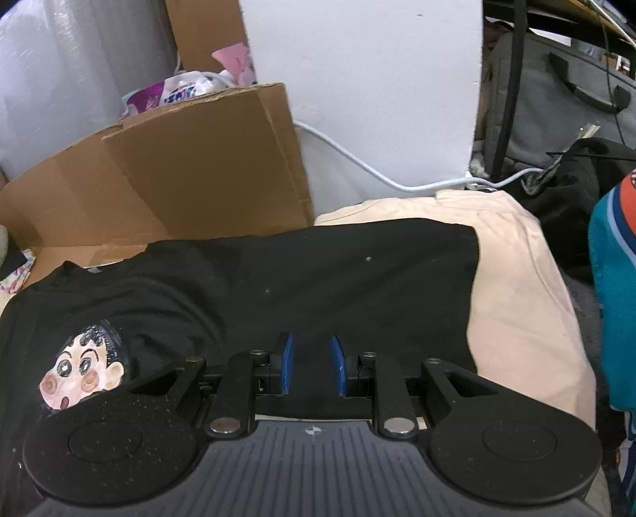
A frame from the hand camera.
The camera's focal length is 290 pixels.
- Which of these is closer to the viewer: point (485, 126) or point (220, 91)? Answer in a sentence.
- Point (220, 91) sits closer.
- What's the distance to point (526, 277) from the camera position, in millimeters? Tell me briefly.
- 243 mm from the camera.
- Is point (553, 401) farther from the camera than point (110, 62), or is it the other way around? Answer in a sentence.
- I'd go with point (110, 62).
